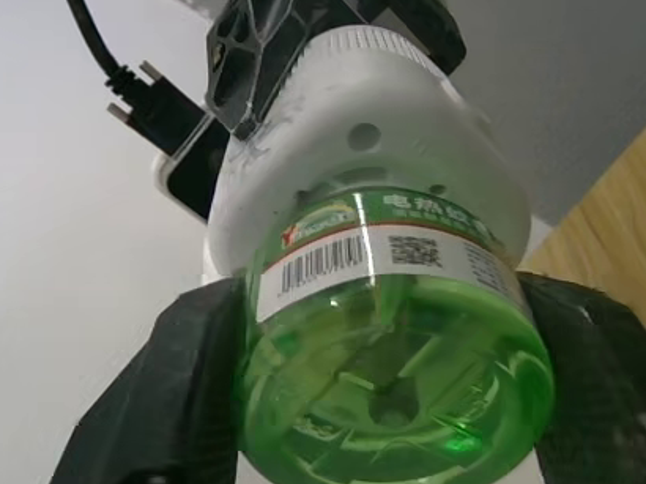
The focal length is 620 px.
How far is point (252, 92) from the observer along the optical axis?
0.379 ft

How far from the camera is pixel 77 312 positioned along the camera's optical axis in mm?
308

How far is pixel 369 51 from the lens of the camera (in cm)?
10.5

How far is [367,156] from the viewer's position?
0.330 ft

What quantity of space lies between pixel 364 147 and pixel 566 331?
4.3 centimetres

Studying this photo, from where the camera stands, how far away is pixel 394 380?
0.270 feet

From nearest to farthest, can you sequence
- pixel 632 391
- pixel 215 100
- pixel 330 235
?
pixel 632 391, pixel 330 235, pixel 215 100

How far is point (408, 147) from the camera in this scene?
0.100m

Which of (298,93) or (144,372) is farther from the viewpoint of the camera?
(298,93)

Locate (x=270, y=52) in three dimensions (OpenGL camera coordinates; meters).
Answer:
(-0.010, 0.035, -0.116)

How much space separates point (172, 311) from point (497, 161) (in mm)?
61

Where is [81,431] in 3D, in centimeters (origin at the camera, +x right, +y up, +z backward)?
(-2.6, -2.0, -6.6)

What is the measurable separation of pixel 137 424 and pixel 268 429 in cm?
2.2

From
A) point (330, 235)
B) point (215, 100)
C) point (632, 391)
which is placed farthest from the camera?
point (215, 100)

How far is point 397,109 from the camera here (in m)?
0.097

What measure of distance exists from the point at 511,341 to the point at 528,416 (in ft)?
0.033

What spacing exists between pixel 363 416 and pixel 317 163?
0.134 ft

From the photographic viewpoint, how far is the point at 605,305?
7.6 centimetres

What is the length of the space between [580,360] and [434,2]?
114mm

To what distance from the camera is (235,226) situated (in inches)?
4.18

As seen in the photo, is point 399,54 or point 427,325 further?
point 399,54

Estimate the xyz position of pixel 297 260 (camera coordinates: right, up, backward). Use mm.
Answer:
(-3, -3, -84)
